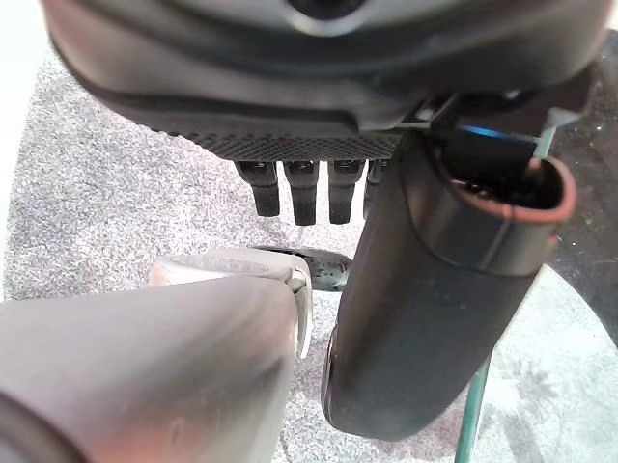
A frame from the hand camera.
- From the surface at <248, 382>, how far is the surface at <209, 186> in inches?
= 19.1
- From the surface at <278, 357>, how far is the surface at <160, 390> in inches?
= 2.1
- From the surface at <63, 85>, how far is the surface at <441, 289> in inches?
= 28.7
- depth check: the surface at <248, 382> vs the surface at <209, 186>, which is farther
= surface at <209, 186>
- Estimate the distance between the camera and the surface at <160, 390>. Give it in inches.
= 2.2
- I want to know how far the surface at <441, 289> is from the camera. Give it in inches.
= 2.1
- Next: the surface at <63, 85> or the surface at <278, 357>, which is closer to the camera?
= surface at <278, 357>
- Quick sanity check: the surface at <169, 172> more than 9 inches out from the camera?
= yes
